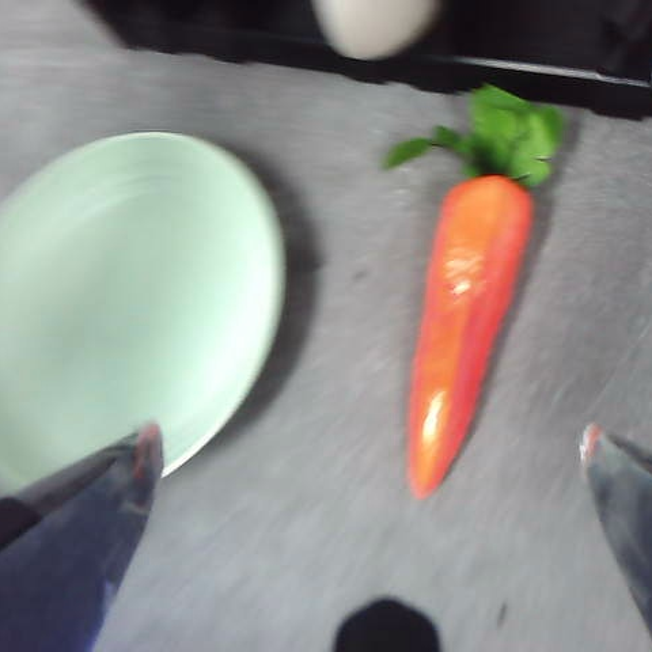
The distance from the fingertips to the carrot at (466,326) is 5 inches.
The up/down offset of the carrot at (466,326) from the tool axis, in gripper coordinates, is 1 inch down.
